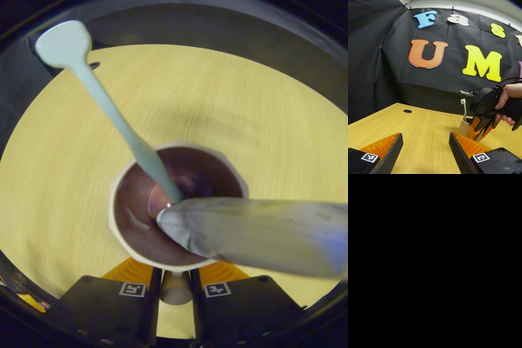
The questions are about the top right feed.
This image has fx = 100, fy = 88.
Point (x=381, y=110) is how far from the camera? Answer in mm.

approx. 442 millimeters

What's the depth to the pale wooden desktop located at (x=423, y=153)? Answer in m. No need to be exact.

approx. 0.20 meters

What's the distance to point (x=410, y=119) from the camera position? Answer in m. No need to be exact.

approx. 0.42 meters

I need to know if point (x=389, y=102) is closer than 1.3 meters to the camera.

yes

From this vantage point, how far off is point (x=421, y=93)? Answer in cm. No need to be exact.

approx. 67 centimeters

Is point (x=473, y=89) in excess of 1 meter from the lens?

no

